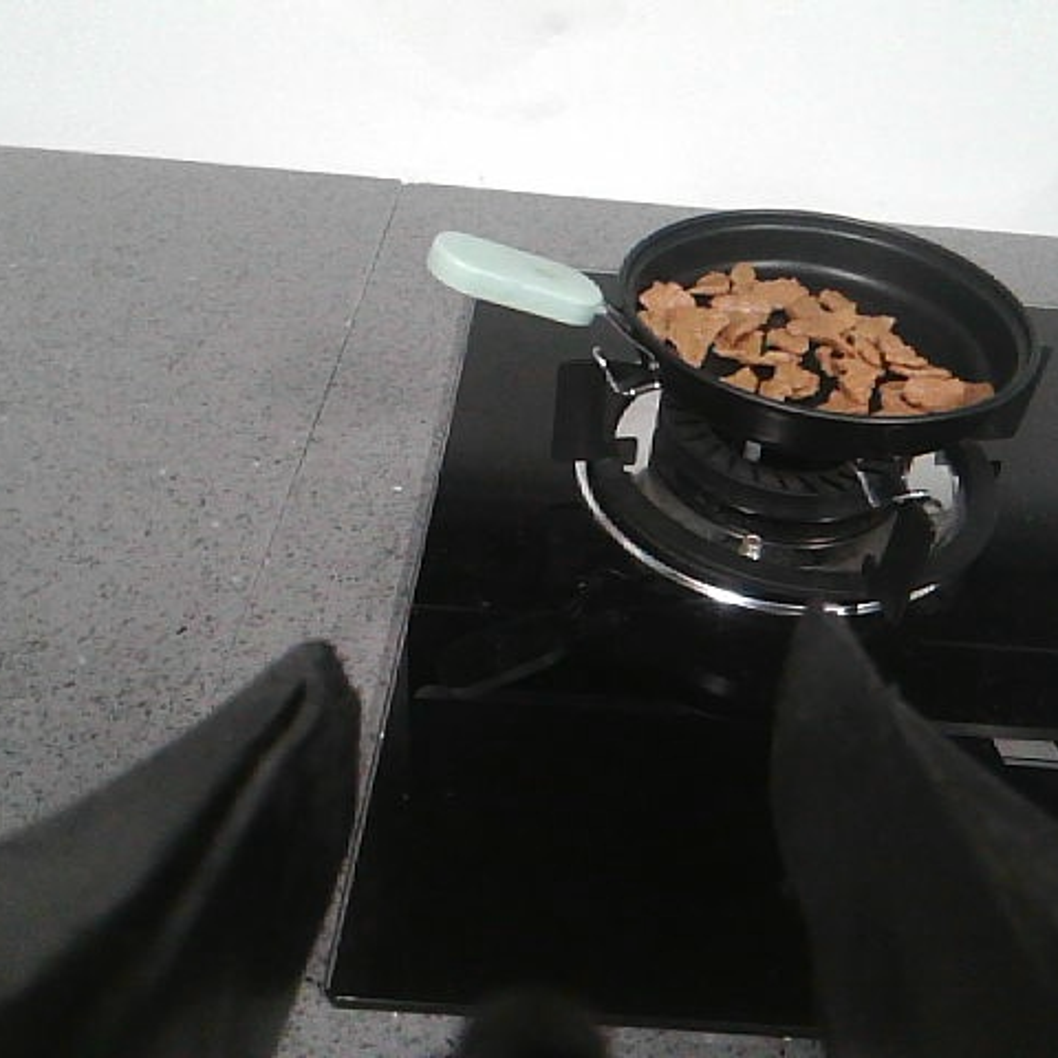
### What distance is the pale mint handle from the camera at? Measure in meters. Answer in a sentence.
The camera is separated from the pale mint handle by 0.367 meters.

